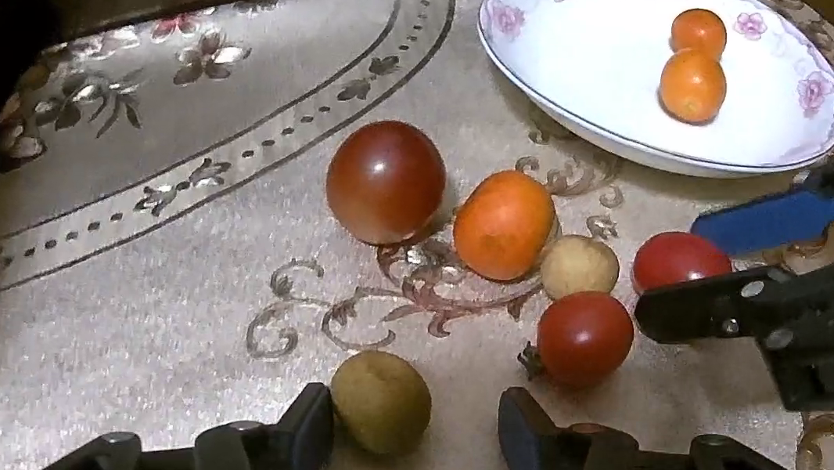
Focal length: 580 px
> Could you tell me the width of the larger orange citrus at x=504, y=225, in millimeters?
around 29 mm
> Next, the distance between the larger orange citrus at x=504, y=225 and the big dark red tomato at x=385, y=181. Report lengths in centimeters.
around 4.0 cm
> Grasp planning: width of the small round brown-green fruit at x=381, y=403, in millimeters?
around 25 mm
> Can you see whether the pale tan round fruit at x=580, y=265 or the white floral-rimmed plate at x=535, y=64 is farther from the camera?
the white floral-rimmed plate
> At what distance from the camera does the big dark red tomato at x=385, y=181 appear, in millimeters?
around 182 mm
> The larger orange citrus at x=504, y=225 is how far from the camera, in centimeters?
around 17.6 cm
